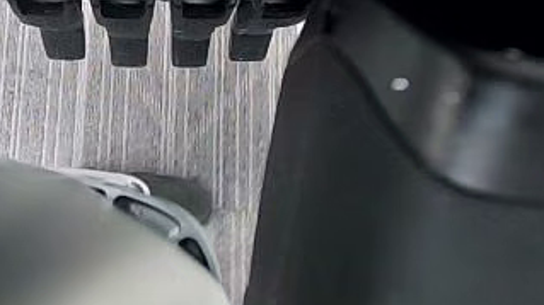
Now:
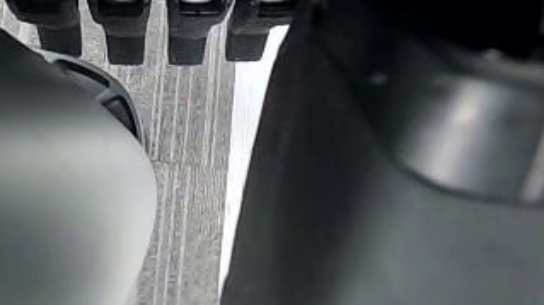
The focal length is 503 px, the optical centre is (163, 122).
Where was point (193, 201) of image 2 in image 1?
hidden
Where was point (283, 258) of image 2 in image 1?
on the gripper
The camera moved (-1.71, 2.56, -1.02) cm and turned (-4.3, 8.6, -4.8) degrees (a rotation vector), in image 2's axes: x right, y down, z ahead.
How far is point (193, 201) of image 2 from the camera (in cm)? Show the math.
In image 1: hidden, so can't triangulate
Estimated depth ≈ 61.1 cm
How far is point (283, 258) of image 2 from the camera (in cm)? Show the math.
In image 1: it moves with the camera, so can't triangulate
Estimated depth ≈ 6.0 cm
